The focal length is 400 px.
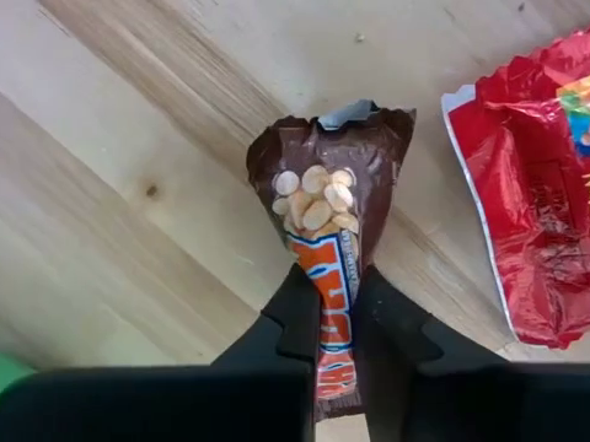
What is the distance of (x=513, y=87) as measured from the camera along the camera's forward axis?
0.084 metres

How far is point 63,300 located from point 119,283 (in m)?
0.030

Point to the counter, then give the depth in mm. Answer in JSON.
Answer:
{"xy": [100, 160], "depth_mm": 125}

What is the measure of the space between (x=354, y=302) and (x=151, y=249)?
0.077 meters

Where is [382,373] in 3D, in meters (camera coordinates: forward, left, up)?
(0.074, -0.016, -0.028)

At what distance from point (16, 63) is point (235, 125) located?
0.069m

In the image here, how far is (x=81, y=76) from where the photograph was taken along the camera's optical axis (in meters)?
0.115

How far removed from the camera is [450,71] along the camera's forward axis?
0.093 metres

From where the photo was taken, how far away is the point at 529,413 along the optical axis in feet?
0.117

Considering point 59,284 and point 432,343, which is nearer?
point 432,343

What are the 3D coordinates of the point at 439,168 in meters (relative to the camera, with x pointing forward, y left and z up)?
(0.101, -0.037, 0.013)

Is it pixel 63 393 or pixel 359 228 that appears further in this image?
pixel 359 228

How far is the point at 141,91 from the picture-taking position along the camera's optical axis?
113 millimetres

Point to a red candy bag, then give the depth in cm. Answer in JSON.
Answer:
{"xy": [585, 184], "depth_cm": 8.6}

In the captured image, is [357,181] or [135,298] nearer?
[357,181]

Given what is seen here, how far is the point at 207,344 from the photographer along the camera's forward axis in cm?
14.7

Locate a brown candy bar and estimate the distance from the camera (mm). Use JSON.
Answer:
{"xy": [331, 241], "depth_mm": 86}

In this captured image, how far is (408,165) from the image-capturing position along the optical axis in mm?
104

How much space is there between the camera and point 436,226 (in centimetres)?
10.8

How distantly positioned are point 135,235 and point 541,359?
0.438 feet
